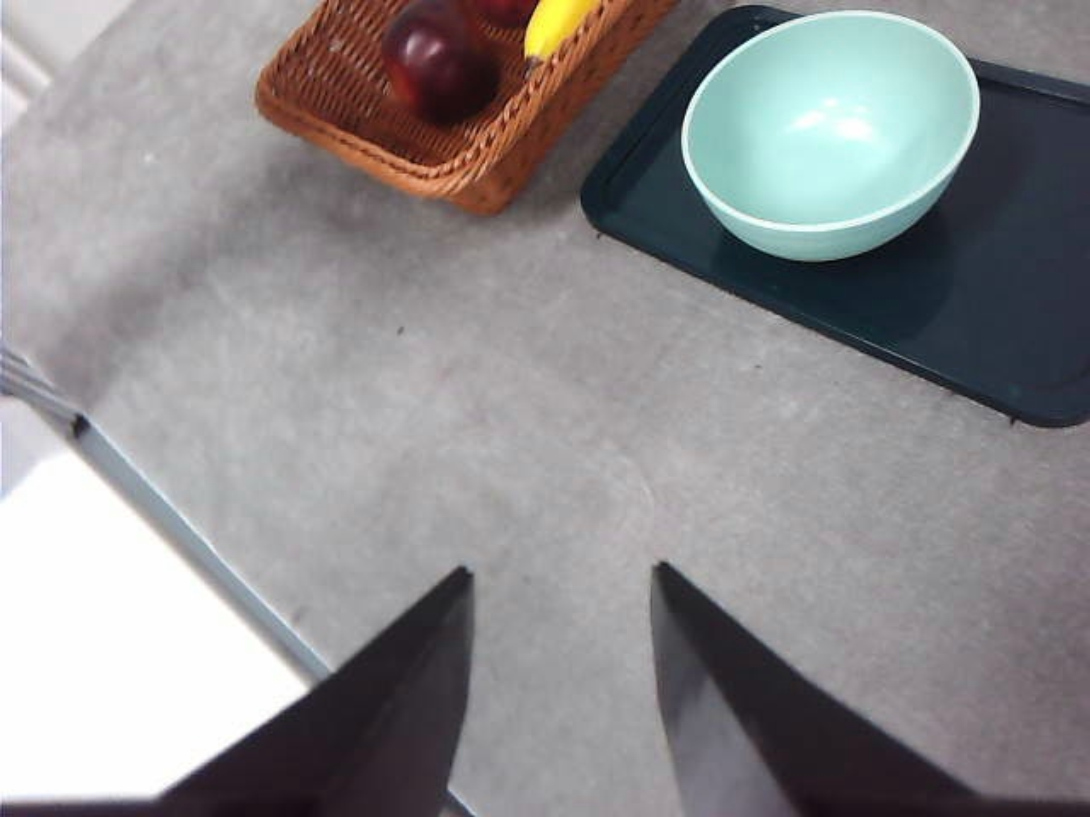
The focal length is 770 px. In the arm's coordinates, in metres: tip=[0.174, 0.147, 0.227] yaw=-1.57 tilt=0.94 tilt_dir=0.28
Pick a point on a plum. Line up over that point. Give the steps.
Plum: at (436, 57)
Going straight down, the gripper lands at: (750, 741)
Offset right in the image: about -0.122 m
Offset up in the image: about 0.353 m
Image right, in the arm's axes = (cos(yaw), sin(yaw)) = (cos(-1.57), sin(-1.57)) = (0.001, -1.000)
Image up, in the arm's axes = (-sin(yaw), cos(yaw)) = (1.000, 0.001)
Move = offset right * image right + offset up * image up = -0.122 * (0.001, -1.000) + 0.353 * (1.000, 0.001) = (0.353, 0.122) m
Goal = tip + move = (0.174, 0.147) + (0.353, 0.122) = (0.527, 0.269) m
Distance to move = sqrt(0.353^2 + 0.122^2) = 0.373 m
Already lined up (within 0.02 m)? 0.373 >= 0.02, so no
